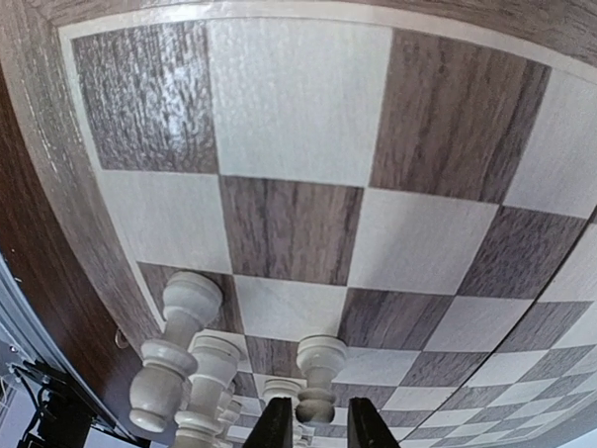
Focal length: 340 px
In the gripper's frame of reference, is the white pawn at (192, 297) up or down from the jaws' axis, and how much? up: 3.9 cm
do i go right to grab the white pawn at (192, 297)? no
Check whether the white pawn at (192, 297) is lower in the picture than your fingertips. no
